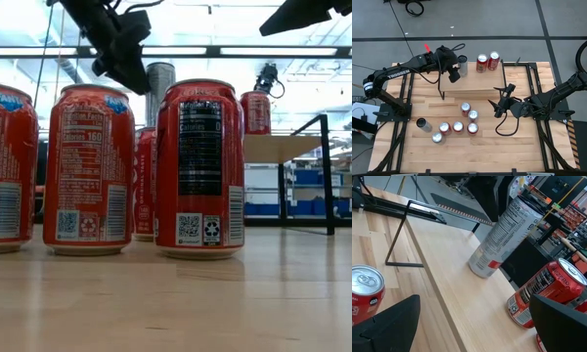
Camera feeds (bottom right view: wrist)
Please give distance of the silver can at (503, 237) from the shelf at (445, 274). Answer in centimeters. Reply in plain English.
Straight-line distance, the silver can at (503, 237) to the shelf at (445, 274): 11.6 centimeters.
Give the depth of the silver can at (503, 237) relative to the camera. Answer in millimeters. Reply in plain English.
Along the camera's viewing axis, the silver can at (503, 237) is 305 millimeters out.
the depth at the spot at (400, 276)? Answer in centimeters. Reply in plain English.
The depth of the spot at (400, 276) is 43.9 centimeters.
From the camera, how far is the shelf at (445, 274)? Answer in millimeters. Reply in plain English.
Looking through the camera, the shelf at (445, 274) is about 310 millimeters away.
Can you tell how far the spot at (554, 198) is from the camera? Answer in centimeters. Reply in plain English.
In camera coordinates, the spot at (554, 198) has a depth of 256.7 centimeters.
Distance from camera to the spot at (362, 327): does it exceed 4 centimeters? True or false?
true
